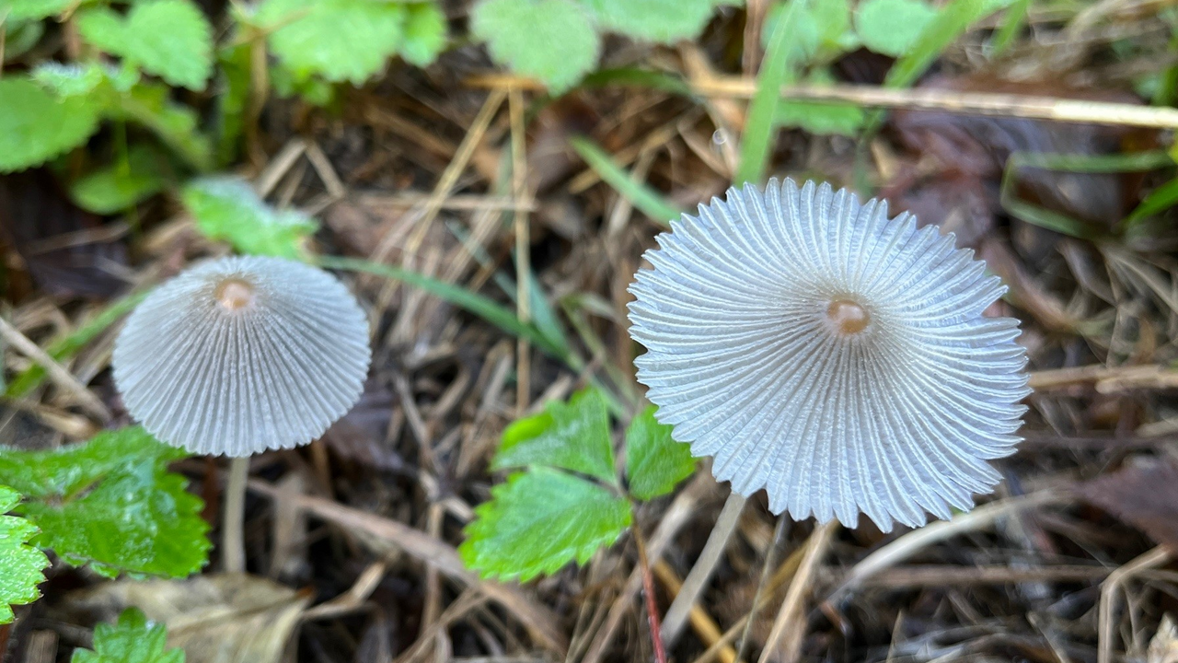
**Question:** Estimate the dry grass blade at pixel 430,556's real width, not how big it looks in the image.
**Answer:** 2 mm.

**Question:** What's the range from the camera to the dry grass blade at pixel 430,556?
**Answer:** 80 mm.

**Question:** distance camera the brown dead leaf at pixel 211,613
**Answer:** 75 mm.

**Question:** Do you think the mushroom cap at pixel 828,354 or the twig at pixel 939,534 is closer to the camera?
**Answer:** The mushroom cap.

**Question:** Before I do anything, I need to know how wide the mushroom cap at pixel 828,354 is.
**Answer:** 27 mm.

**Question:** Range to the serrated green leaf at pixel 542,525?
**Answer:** 72 mm.

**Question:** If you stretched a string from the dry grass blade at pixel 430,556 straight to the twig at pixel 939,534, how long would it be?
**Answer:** 44 mm.

